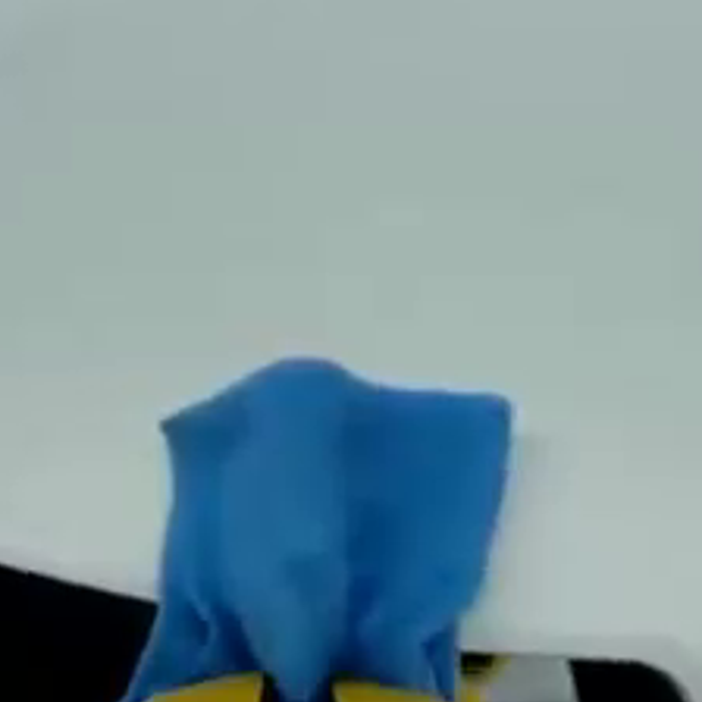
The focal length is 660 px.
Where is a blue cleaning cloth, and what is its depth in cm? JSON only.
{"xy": [336, 496], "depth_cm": 11.4}
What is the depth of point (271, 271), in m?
0.183
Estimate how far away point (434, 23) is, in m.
0.206
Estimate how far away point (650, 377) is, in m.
0.140
